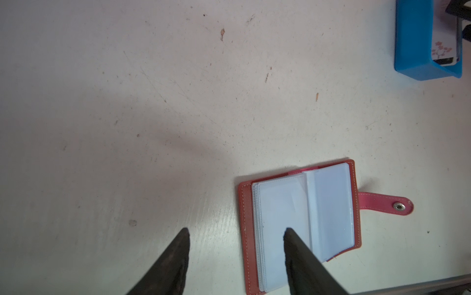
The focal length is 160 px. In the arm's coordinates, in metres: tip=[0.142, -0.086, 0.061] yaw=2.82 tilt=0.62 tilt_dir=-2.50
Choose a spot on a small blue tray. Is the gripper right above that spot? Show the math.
Small blue tray: pixel (414, 64)
Spot straight below the gripper: (212, 209)
Offset right in the image ≈ 0.276 m
Offset up in the image ≈ 0.157 m
Image right, in the arm's axes = (cos(yaw), sin(yaw)) = (cos(2.82), sin(2.82)) = (-0.949, 0.316)
Image up, in the arm's axes = (-sin(yaw), cos(yaw)) = (-0.316, -0.949)
Move = offset right · image right + offset up · image up = 0.276 · (-0.949, 0.316) + 0.157 · (-0.316, -0.949) = (-0.312, -0.062) m
Target = tip + move = (0.142, -0.086) + (-0.312, -0.062) = (-0.170, -0.148) m
Distance to move = √((-0.312)² + (-0.062)²) = 0.318 m
Lined up (within 0.02 m)? 0.318 ≥ 0.02, so no
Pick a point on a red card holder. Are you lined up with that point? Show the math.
Red card holder: pixel (388, 204)
Spot straight below the gripper: (212, 209)
Offset right in the image ≈ 0.202 m
Offset up in the image ≈ -0.012 m (measured in the arm's xy plane; from this camera angle, the point appears above the landing spot)
Image right, in the arm's axes = (cos(yaw), sin(yaw)) = (cos(2.82), sin(2.82)) = (-0.949, 0.316)
Image up, in the arm's axes = (-sin(yaw), cos(yaw)) = (-0.316, -0.949)
Move = offset right · image right + offset up · image up = 0.202 · (-0.949, 0.316) + (-0.012) · (-0.316, -0.949) = (-0.188, 0.075) m
Target = tip + move = (0.142, -0.086) + (-0.188, 0.075) = (-0.046, -0.011) m
Distance to move = √((-0.188)² + 0.075²) = 0.202 m
Lined up (within 0.02 m)? 0.202 ≥ 0.02, so no
